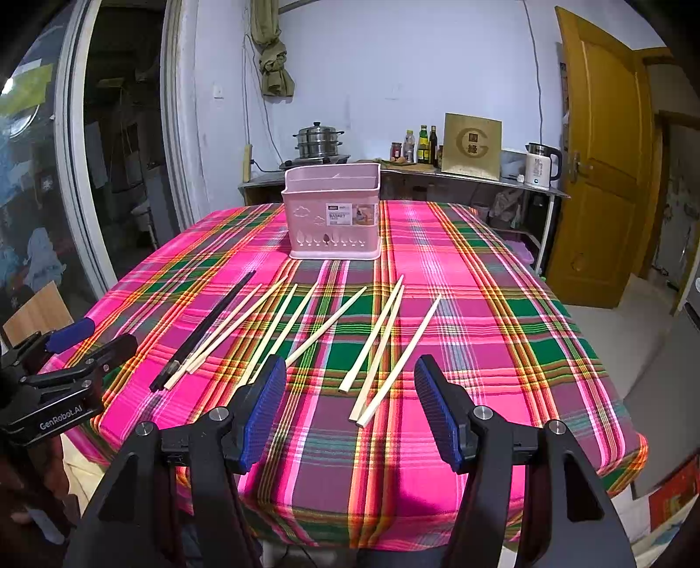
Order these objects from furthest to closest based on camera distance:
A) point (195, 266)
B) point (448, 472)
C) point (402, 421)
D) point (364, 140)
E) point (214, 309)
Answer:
1. point (364, 140)
2. point (195, 266)
3. point (214, 309)
4. point (402, 421)
5. point (448, 472)

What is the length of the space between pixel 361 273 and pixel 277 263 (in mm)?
138

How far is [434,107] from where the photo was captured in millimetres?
1330

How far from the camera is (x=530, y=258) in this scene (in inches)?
49.61

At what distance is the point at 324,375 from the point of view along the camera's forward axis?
0.745ft

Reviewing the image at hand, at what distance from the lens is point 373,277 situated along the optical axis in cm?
36.2

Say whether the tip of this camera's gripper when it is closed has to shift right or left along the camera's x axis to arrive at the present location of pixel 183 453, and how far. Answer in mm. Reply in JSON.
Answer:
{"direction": "left", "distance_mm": 50}

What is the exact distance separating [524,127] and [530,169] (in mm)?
523

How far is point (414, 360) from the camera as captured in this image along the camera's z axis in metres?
0.235

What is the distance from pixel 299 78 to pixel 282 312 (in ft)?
6.141

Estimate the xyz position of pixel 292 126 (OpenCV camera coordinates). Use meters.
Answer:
(-0.389, -1.165, 1.598)

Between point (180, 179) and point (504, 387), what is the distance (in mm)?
1519

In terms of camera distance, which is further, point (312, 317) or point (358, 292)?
point (358, 292)

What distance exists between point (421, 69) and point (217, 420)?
190.5 cm

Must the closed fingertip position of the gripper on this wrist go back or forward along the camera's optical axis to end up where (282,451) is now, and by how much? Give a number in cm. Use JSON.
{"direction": "forward", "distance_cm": 3.6}

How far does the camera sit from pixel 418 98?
4.340ft

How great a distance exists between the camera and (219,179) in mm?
1239

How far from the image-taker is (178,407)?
19.0cm

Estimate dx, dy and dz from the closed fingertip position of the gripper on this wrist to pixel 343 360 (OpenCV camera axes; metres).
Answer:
(-0.006, 0.025, 0.112)

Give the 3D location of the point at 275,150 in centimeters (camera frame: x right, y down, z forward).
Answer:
(-51.5, -100.9, 167.1)

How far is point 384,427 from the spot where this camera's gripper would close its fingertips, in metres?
0.085

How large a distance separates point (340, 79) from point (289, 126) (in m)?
0.492

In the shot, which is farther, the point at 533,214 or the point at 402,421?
the point at 533,214

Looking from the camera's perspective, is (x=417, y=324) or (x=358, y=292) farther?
(x=358, y=292)

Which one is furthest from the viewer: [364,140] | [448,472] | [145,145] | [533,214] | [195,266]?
[145,145]

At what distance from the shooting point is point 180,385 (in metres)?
0.212

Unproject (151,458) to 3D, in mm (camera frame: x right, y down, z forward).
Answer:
(-55, 46, 49)
